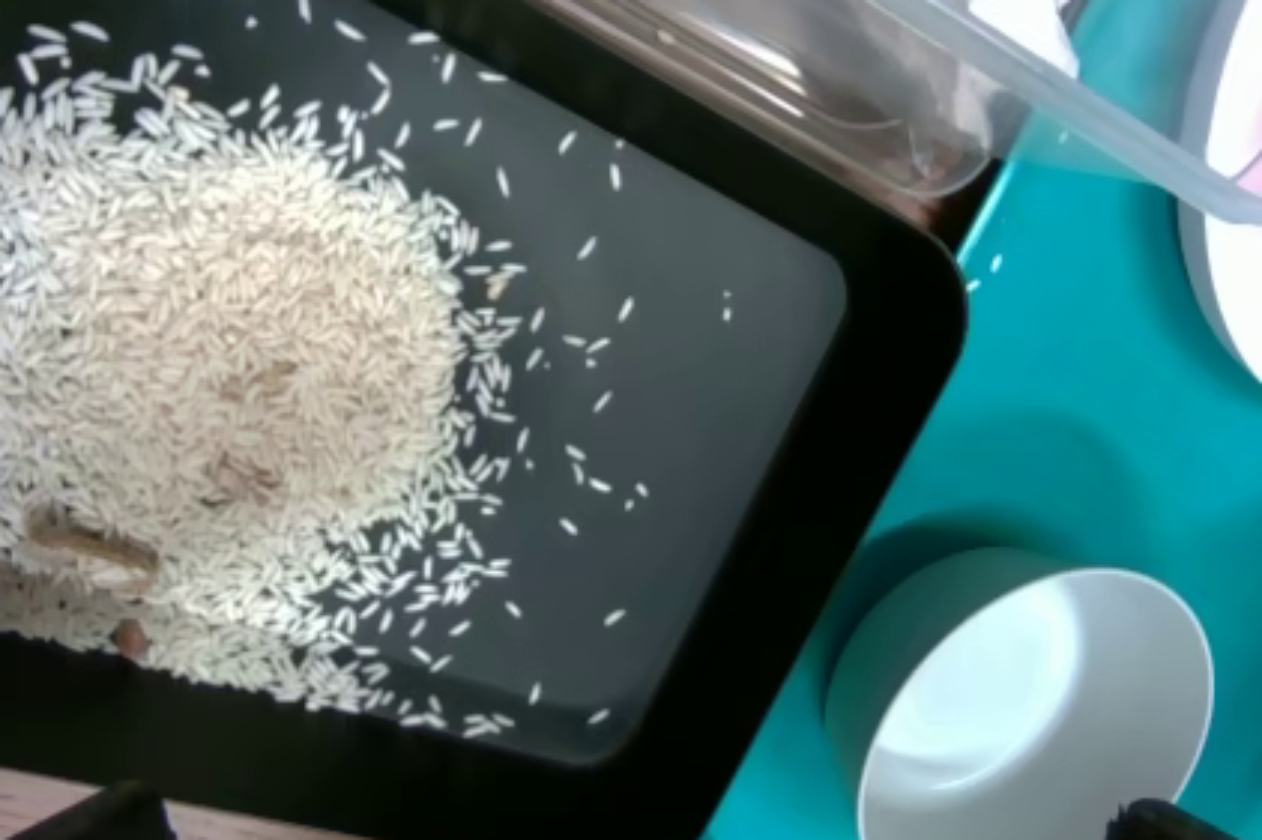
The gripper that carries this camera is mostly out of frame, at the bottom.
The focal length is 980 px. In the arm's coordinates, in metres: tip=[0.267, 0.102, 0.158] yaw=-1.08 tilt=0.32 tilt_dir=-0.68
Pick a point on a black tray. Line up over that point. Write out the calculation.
Black tray: pixel (764, 417)
Going straight down, the gripper lands at: (446, 418)
Offset right in the picture ≈ 0.088 m
Offset up in the picture ≈ -0.006 m
Picture right, in the arm's axes = (cos(yaw), sin(yaw)) = (cos(-1.08), sin(-1.08)) = (0.471, -0.882)
Picture up, in the arm's axes = (-sin(yaw), cos(yaw)) = (0.882, 0.471)
Move = offset right × picture right + offset up × picture up = 0.088 × (0.471, -0.882) + (-0.006) × (0.882, 0.471) = (0.036, -0.080) m
New position = tip + move = (0.267, 0.102) + (0.036, -0.080) = (0.303, 0.022) m
Length of the move = √(0.036² + (-0.080)²) = 0.088 m
Lined up before the move (within 0.02 m)? 0.088 ≥ 0.02, so no
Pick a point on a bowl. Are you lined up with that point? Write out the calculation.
Bowl: pixel (1021, 674)
Going straight down, the gripper lands at: (446, 418)
Offset right in the picture ≈ 0.186 m
Offset up in the picture ≈ -0.102 m
Picture right, in the arm's axes = (cos(yaw), sin(yaw)) = (cos(-1.08), sin(-1.08)) = (0.471, -0.882)
Picture up, in the arm's axes = (-sin(yaw), cos(yaw)) = (0.882, 0.471)
Move = offset right × picture right + offset up × picture up = 0.186 × (0.471, -0.882) + (-0.102) × (0.882, 0.471) = (-0.002, -0.212) m
New position = tip + move = (0.267, 0.102) + (-0.002, -0.212) = (0.265, -0.110) m
Length of the move = √((-0.002)² + (-0.212)²) = 0.212 m
Lined up (within 0.02 m)? 0.212 ≥ 0.02, so no
